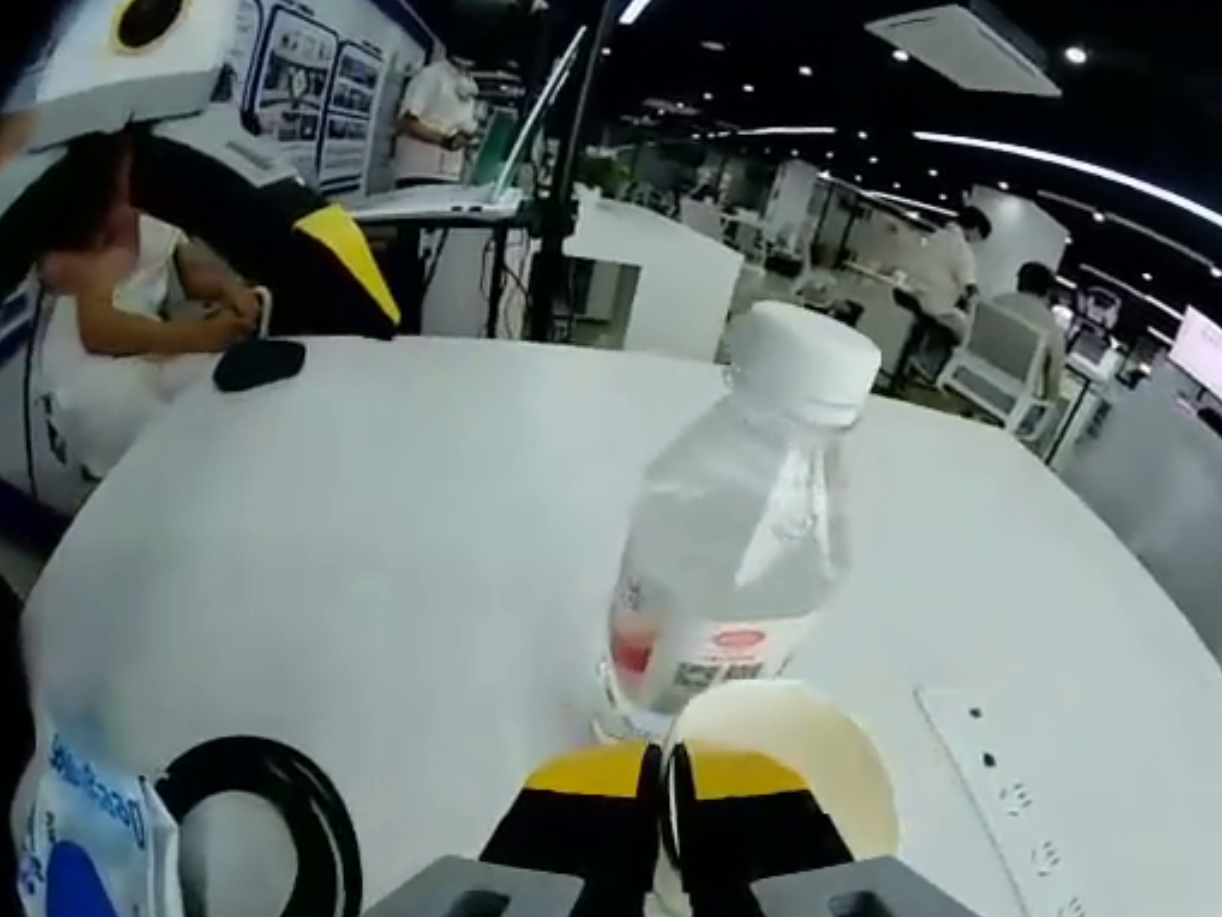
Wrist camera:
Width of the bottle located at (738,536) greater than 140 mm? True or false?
false
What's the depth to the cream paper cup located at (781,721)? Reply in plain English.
In camera coordinates, the cream paper cup located at (781,721) has a depth of 137 mm.
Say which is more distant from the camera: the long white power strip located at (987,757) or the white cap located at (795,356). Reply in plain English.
Of the long white power strip located at (987,757) and the white cap located at (795,356), the one farther from the camera is the long white power strip.
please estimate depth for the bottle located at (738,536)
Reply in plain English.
The estimated depth of the bottle located at (738,536) from the camera is 125 mm.
